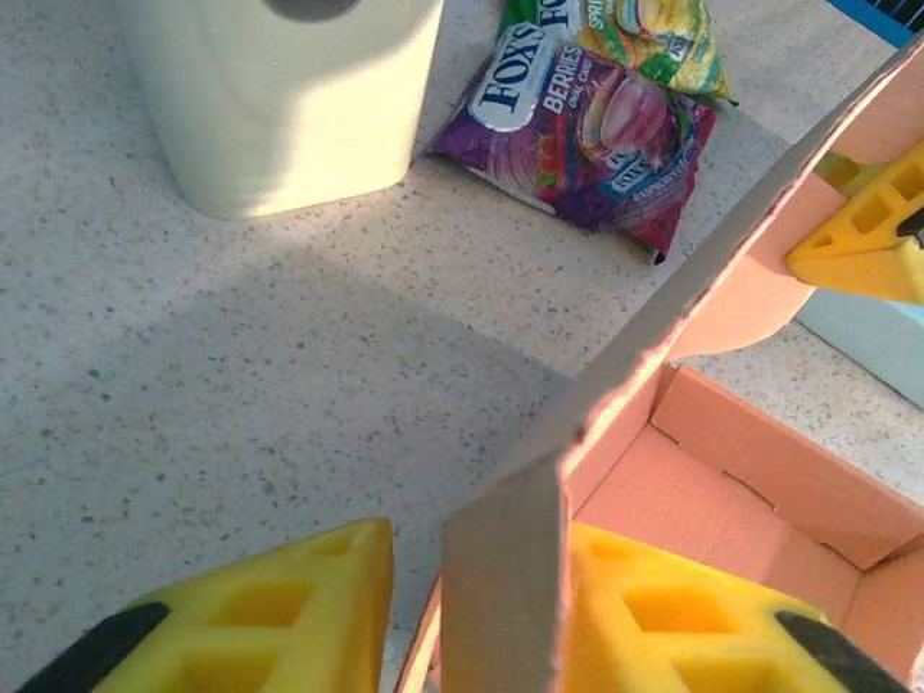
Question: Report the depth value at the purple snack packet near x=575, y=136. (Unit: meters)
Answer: Roughly 0.307 meters from the viewpoint.

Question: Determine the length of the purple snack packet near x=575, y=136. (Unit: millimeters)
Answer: About 136 millimeters, I think.

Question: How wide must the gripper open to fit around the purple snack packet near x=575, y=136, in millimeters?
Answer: Around 94 millimeters across.

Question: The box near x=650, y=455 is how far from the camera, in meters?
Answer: Depth: 0.247 meters.

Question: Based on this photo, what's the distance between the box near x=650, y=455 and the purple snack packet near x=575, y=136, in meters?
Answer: They're about 0.175 meters apart.

